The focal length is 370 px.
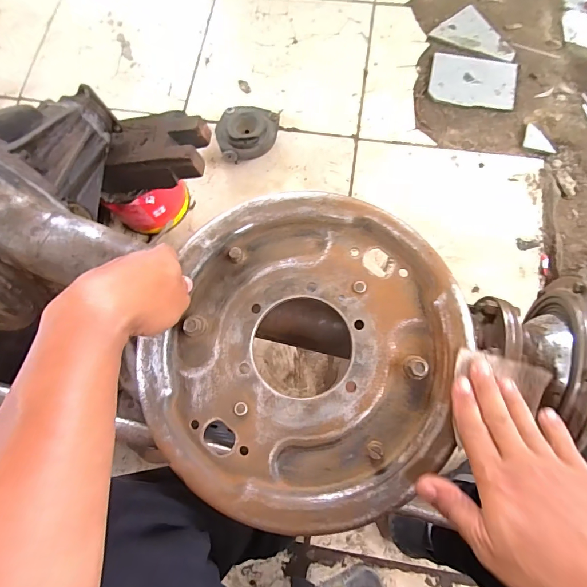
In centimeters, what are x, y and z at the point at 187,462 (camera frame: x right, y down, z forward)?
(-9.2, 14.6, 31.8)

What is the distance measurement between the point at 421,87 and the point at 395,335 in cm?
74.1

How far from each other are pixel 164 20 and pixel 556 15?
960mm

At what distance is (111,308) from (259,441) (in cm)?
17.8

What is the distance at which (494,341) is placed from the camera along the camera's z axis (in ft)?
1.178

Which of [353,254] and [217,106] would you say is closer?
[353,254]

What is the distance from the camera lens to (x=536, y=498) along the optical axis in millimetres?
234

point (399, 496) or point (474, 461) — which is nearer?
point (474, 461)

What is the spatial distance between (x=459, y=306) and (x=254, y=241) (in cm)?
20.3

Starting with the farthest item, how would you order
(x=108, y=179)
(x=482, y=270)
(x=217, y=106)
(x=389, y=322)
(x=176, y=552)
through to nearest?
1. (x=217, y=106)
2. (x=482, y=270)
3. (x=108, y=179)
4. (x=389, y=322)
5. (x=176, y=552)

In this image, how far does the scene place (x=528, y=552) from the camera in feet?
0.715

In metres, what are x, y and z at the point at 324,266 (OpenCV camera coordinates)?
(0.030, -0.027, 0.361)

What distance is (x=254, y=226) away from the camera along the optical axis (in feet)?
1.197

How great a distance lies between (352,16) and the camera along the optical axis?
908 mm

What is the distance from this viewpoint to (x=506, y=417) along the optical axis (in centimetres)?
28.8

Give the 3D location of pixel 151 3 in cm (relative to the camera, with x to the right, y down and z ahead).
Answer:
(-35.8, -73.1, 92.8)

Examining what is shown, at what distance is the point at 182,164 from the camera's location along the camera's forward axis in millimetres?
572

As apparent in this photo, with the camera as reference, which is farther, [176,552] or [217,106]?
[217,106]

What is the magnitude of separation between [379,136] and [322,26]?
0.339 metres

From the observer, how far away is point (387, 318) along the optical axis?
34.6 centimetres

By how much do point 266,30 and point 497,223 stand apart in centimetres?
70.9

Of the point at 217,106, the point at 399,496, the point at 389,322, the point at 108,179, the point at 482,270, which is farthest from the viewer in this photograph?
the point at 217,106

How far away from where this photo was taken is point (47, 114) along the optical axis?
494 mm
